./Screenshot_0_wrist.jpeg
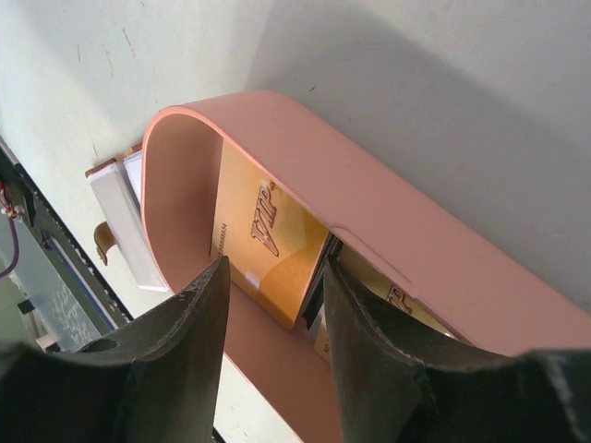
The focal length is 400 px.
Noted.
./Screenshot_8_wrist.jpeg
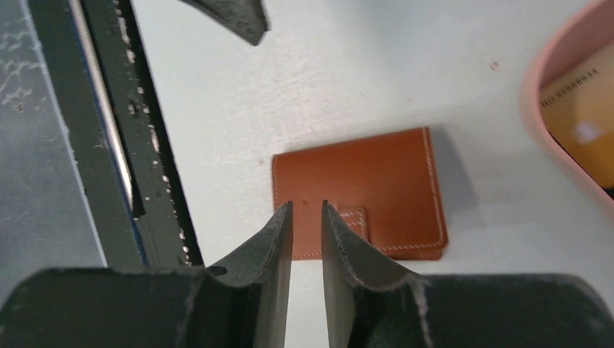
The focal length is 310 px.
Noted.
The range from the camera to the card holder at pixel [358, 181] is 7 in.
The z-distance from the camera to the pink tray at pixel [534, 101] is 5 in.
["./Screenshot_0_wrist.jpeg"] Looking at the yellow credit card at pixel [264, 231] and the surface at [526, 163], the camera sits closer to the surface at [526, 163].
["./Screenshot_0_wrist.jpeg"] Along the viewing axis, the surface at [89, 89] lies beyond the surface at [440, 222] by 6 in.
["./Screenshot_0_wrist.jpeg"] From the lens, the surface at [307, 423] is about 6 in away.
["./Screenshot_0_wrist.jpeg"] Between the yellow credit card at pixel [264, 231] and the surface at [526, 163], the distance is 4 in.
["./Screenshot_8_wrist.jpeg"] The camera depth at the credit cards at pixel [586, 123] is 6 in.
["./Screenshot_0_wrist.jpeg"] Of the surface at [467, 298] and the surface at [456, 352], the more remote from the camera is the surface at [467, 298].
